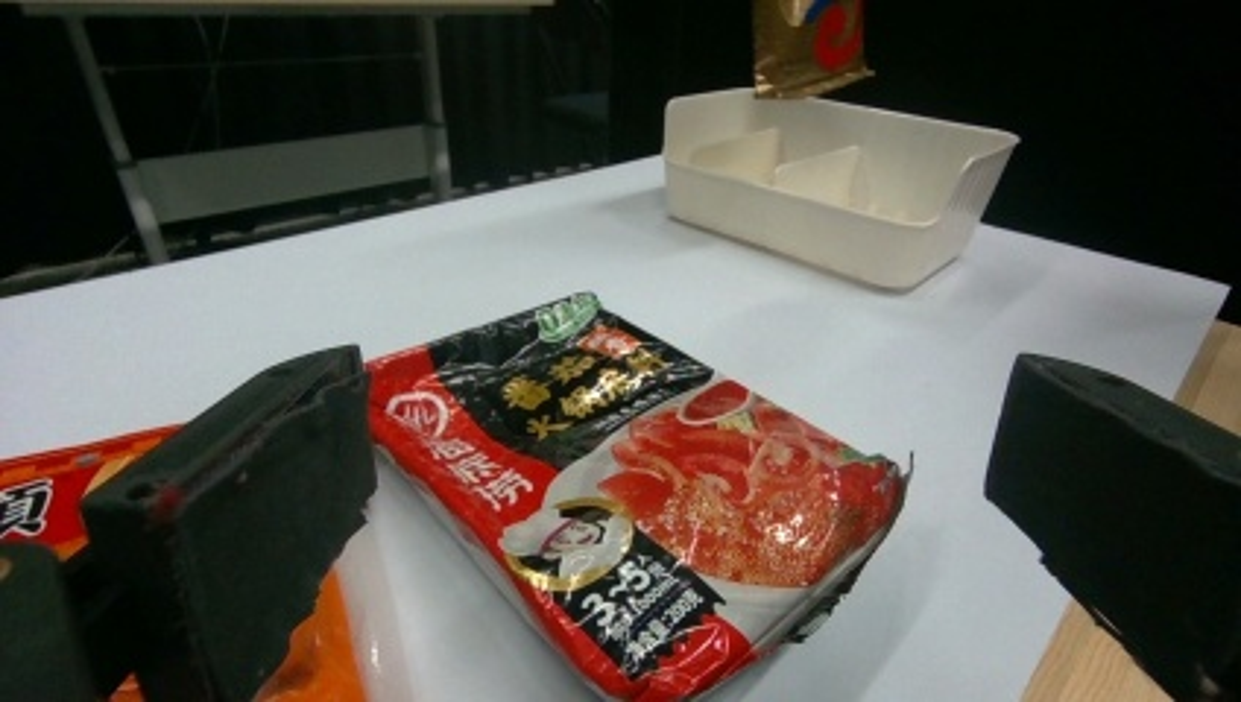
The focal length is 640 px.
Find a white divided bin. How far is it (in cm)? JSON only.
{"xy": [850, 185], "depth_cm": 53.1}
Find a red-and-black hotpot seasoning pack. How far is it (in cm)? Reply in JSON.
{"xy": [674, 519], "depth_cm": 19.3}
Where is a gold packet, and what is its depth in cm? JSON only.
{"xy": [809, 30], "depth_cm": 38.9}
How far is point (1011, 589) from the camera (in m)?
0.23
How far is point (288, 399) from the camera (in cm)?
7.3
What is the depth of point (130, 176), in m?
1.39
